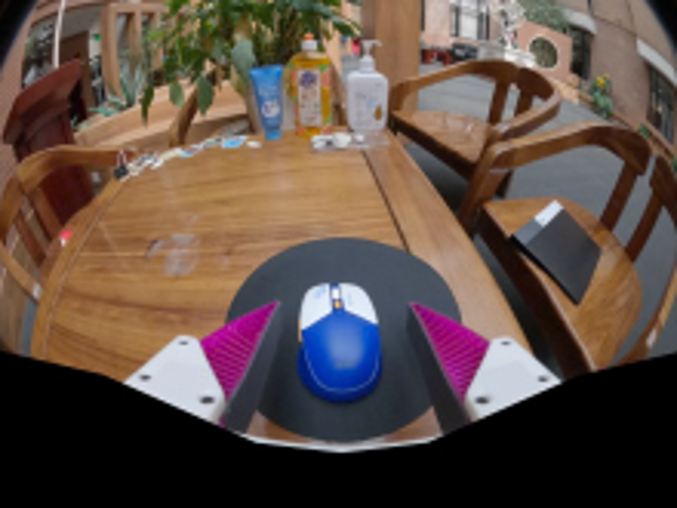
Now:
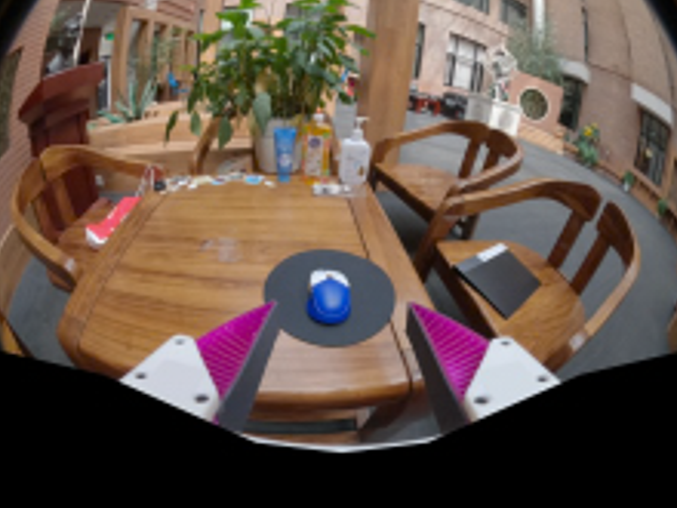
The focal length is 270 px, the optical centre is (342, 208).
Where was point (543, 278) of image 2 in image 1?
[601, 244]
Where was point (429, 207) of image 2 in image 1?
[466, 159]
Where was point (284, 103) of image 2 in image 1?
[274, 51]
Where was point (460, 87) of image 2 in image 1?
[467, 38]
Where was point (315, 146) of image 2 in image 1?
[309, 84]
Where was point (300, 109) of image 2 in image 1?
[292, 53]
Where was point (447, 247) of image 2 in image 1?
[498, 210]
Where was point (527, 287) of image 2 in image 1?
[591, 259]
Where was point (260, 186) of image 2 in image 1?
[241, 149]
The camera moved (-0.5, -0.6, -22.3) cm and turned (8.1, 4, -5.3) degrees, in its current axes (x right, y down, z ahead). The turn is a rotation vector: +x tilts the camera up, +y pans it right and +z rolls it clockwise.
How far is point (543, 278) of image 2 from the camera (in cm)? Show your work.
Match in image 1: (601, 244)
Lens distortion: too large to triangulate
Depth by eye ≈ 73.3 cm
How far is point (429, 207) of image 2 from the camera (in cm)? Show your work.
Match in image 1: (466, 159)
Lens distortion: too large to triangulate
Depth by eye ≈ 108.2 cm
